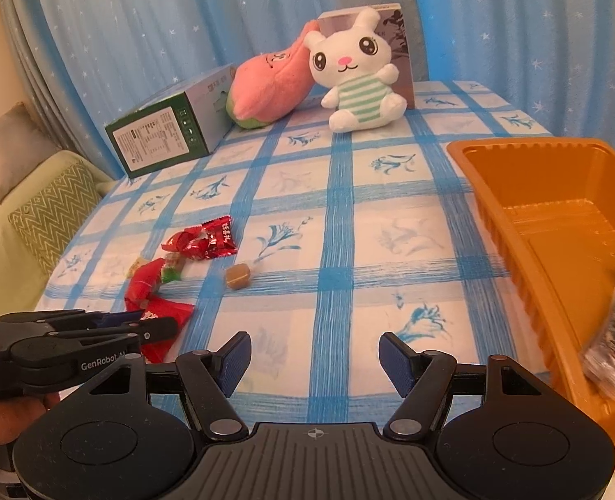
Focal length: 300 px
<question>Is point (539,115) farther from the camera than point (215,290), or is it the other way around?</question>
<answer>point (539,115)</answer>
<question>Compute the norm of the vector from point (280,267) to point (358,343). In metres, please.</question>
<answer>about 0.107 meters</answer>
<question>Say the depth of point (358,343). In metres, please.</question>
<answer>about 0.212 meters</answer>
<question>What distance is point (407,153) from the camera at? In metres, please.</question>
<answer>about 0.370 meters</answer>
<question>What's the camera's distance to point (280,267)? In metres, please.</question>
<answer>about 0.283 meters</answer>
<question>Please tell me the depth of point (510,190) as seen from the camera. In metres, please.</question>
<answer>about 0.255 meters</answer>
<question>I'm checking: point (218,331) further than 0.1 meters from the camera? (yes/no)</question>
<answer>yes</answer>
